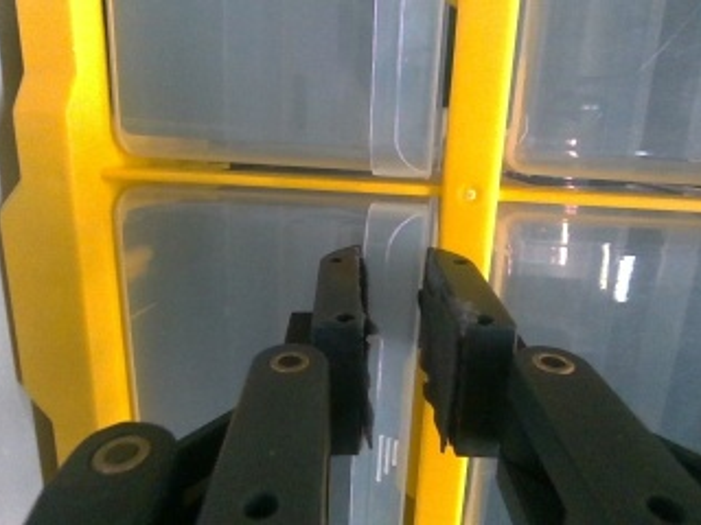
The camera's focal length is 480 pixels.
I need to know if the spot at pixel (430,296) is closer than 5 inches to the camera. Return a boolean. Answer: True
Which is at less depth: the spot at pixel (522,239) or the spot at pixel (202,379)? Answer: spot at pixel (522,239)
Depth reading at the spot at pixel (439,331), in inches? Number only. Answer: 3.1
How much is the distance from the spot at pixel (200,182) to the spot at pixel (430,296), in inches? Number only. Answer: 2.1
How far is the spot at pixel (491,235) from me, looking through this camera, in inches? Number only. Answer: 3.6
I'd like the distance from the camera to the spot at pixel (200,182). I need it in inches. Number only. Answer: 3.9
